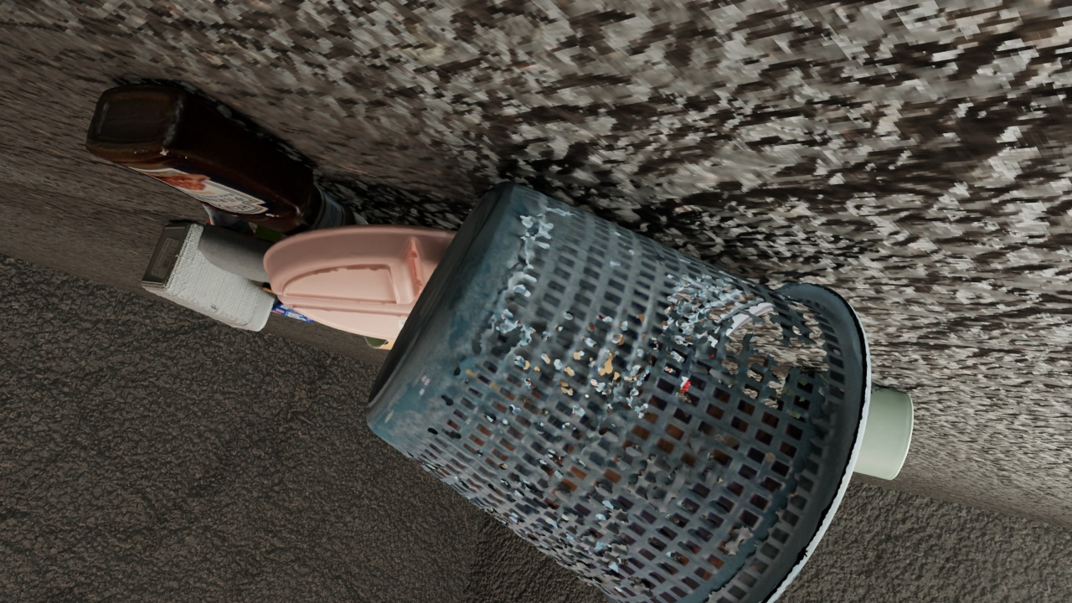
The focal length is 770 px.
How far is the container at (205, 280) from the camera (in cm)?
84.5
